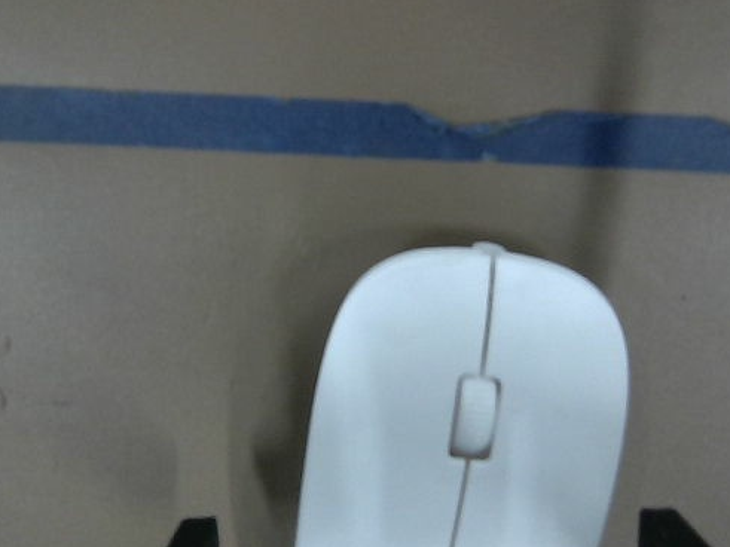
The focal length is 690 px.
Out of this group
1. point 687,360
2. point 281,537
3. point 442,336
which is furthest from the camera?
point 281,537

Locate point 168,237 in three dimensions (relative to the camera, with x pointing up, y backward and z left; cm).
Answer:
(0.7, -13.2, 3.7)

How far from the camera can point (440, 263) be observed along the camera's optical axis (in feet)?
0.382

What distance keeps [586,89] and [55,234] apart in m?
0.101

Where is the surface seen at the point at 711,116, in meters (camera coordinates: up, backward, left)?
(0.028, -0.121, -0.061)

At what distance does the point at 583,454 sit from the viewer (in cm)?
12.2

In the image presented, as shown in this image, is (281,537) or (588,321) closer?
(588,321)

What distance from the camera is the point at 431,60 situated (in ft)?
0.389

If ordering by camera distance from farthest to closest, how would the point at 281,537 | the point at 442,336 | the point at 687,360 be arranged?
1. the point at 281,537
2. the point at 687,360
3. the point at 442,336

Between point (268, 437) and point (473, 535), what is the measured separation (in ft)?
0.159

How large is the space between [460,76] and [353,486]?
2.92 inches

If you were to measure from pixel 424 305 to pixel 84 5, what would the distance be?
0.076 metres

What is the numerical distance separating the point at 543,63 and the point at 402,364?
0.057 meters

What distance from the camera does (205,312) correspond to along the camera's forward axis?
0.452 feet

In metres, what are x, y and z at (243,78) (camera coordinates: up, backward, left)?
(0.034, -0.120, 0.021)

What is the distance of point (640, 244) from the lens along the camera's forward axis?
0.130 meters

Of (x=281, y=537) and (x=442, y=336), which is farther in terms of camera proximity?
(x=281, y=537)

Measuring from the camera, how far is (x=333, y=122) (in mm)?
123

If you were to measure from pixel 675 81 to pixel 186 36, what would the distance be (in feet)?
0.276

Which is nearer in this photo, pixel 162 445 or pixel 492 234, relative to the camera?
pixel 492 234

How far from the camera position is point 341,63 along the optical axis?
119 millimetres

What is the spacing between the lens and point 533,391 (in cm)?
11.8

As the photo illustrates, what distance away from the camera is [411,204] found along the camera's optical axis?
128mm
